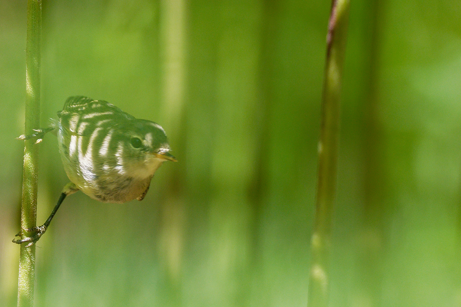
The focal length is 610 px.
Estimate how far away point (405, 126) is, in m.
0.346
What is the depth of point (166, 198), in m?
0.362
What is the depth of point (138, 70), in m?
0.354
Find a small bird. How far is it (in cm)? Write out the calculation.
Position in the image: (102, 153)
Endpoints: (13, 240), (156, 124)
Size in pixels = √((156 - 13)² + (240 - 124)²) = 184 px
Actual size ≈ 7.8 cm
Distance from the camera = focal length · actual size / size in pixels = 610 · 7.8 / 184 = 25.9 cm
